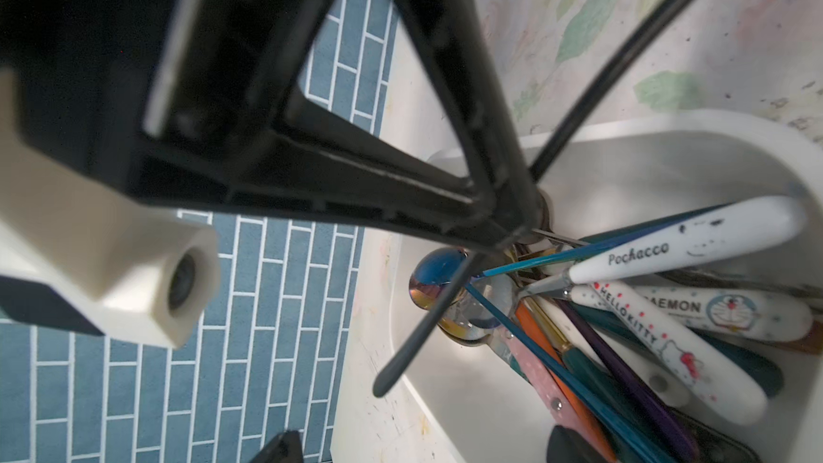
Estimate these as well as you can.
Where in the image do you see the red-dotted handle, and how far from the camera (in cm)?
668,343, 11.2 centimeters
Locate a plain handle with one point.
649,395
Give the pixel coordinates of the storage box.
717,122
